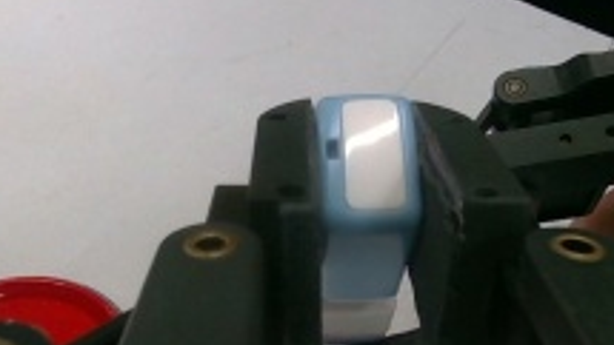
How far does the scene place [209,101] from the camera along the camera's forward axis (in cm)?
31.9

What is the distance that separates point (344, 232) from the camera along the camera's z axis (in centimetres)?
10.0

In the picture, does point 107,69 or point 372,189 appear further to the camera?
point 107,69

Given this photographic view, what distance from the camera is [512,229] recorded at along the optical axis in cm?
8.3

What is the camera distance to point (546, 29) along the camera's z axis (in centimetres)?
42.6

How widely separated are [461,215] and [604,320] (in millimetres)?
24

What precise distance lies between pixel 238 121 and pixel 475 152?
0.22 meters

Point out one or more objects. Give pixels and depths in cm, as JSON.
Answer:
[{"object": "blue-and-white stamp", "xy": [364, 158], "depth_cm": 10.3}]

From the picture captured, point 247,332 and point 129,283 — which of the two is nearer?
point 247,332

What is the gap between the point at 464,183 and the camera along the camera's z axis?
0.09 m

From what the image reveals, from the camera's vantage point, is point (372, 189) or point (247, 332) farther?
point (372, 189)

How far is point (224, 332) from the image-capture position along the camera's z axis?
6.4cm

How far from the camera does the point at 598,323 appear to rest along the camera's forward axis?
2.50 inches

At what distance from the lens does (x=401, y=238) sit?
0.10 m

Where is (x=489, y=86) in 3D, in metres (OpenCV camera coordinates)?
(0.107, -0.050, 0.366)

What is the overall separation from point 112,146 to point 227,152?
0.05 metres

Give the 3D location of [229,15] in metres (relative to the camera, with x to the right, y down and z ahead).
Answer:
(-0.045, -0.092, 0.375)

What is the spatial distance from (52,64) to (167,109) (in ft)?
0.21
